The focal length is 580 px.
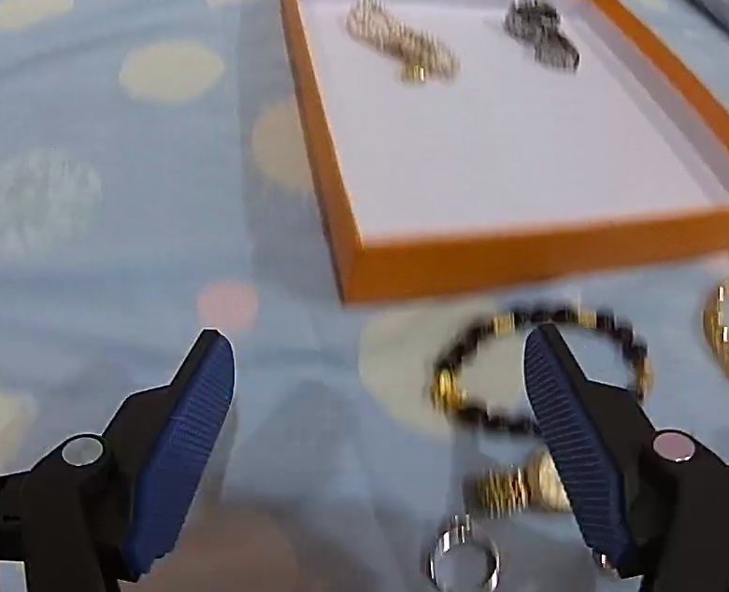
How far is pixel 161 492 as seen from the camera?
0.263 ft

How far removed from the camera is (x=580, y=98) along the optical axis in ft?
0.898

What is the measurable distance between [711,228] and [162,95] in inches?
9.34

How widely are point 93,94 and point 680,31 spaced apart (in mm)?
401

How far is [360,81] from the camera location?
0.826ft

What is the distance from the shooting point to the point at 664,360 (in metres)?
0.186

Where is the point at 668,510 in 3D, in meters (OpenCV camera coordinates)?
(0.041, 0.031, 0.068)

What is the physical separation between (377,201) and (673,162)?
160 millimetres

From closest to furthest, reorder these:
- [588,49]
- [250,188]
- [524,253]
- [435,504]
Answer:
1. [435,504]
2. [524,253]
3. [250,188]
4. [588,49]

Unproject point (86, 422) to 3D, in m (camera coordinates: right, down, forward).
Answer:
(-0.079, 0.039, 0.149)

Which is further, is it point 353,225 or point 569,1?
point 569,1

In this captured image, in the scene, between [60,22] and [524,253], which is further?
[60,22]

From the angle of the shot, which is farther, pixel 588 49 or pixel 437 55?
pixel 588 49

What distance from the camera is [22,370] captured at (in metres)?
0.153

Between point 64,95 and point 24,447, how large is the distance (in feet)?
0.516

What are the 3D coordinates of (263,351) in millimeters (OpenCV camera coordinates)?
(-30, 17, 171)

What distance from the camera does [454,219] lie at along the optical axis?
0.702ft

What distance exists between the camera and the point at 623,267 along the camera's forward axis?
0.203 meters

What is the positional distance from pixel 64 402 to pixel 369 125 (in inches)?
6.40

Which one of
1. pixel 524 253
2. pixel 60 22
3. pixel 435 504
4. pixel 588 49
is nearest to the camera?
pixel 435 504

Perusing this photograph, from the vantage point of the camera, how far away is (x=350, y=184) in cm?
21.5

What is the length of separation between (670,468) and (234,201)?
0.558 feet

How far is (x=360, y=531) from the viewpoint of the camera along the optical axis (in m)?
0.146
